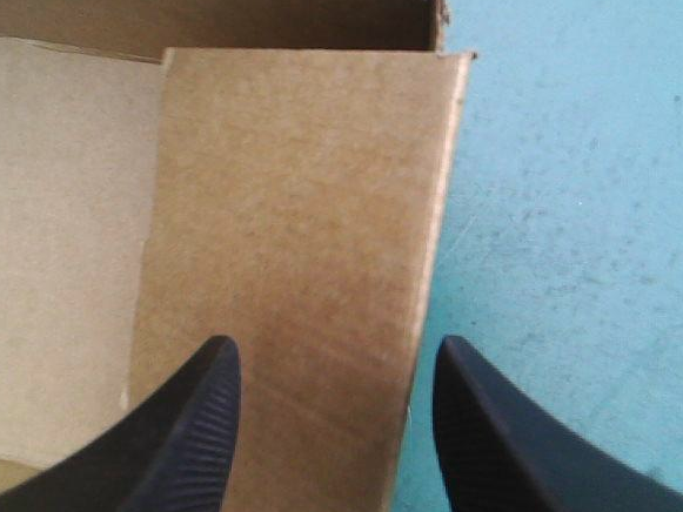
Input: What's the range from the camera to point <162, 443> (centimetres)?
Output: about 8.0 centimetres
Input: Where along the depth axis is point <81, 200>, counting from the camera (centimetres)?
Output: about 24.9 centimetres
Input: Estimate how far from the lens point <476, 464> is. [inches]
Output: about 3.7 inches
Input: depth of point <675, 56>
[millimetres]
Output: about 223 millimetres
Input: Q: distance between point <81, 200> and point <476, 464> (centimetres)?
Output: about 21.1 centimetres
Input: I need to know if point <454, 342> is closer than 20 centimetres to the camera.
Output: yes
